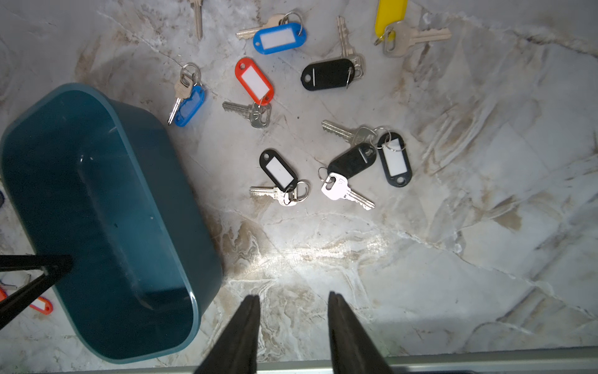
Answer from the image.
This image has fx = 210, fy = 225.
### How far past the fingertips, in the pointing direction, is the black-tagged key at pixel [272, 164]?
138 millimetres from the fingertips.

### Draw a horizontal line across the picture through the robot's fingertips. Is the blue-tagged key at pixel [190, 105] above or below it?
The blue-tagged key at pixel [190, 105] appears above the robot's fingertips in the picture.

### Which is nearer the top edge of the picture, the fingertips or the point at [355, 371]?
The fingertips are closer to the top edge than the point at [355, 371].

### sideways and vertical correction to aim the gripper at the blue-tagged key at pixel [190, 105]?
113 millimetres left and 60 millimetres up should do it.

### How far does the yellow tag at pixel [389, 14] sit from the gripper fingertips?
215 millimetres, roughly.

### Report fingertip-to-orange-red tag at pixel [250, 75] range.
Approximately 192 millimetres.

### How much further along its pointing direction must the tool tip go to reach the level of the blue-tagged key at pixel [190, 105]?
It's 171 millimetres.

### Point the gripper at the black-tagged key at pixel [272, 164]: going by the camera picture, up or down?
Up in the wrist-cam view.

